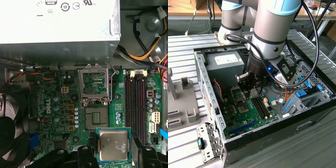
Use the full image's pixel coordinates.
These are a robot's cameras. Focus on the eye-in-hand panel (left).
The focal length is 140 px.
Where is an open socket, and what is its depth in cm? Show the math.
Pixel: (95, 119)
Edge pixels: (85, 118), (108, 117)
Apparent span = sqrt((108 - 85)^2 + (118 - 117)^2) = 23 px
Real span ≈ 4.0 cm
Depth = focal length * real span / apparent span = 140 * 4.0 / 23 = 24.3 cm
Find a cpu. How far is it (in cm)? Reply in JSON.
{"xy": [113, 144], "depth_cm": 14.7}
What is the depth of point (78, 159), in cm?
9.2
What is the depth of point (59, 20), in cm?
10.3
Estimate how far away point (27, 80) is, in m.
0.220
